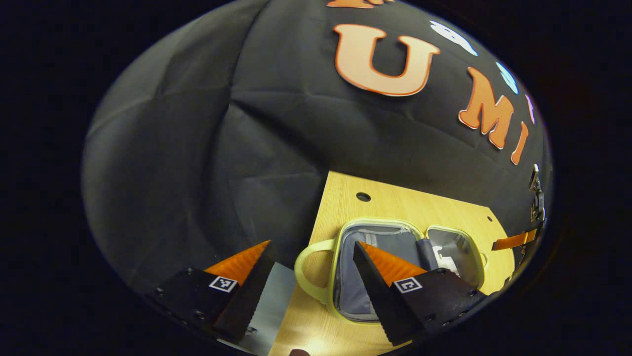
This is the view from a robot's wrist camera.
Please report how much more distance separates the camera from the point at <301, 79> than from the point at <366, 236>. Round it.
8 centimetres.
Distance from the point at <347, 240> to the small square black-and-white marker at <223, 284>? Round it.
30 centimetres.
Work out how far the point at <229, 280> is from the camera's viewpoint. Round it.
7 centimetres.
